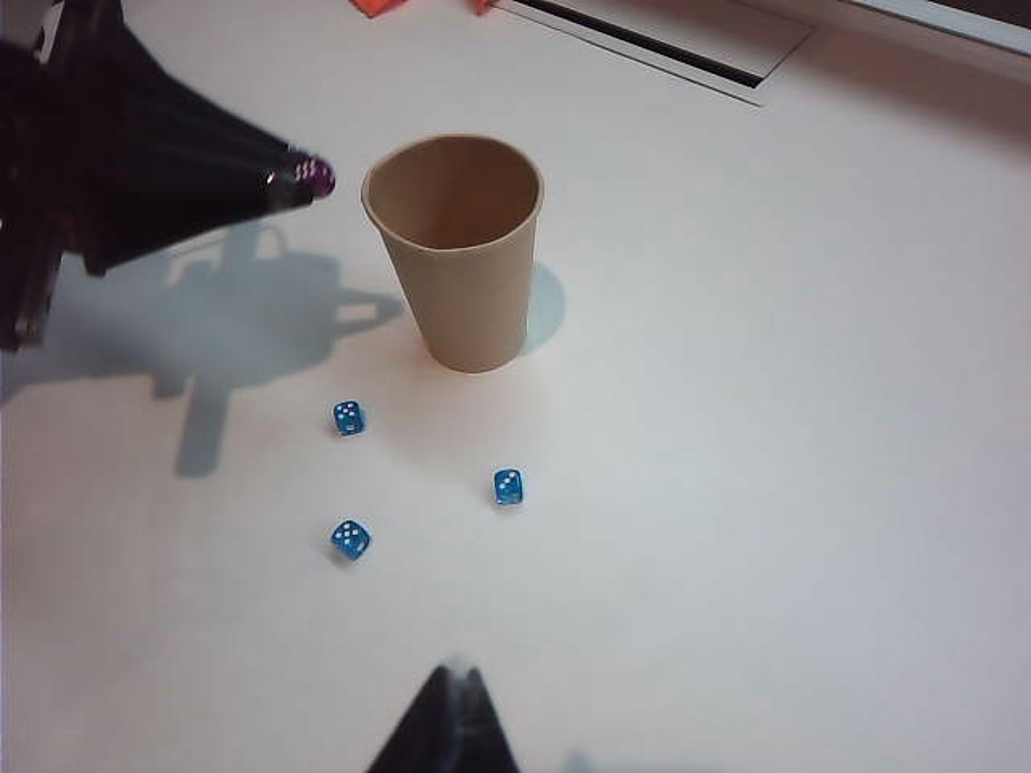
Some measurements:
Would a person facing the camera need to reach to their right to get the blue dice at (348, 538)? yes
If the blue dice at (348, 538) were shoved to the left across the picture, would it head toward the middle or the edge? the edge
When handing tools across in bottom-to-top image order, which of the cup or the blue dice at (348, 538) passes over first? the blue dice
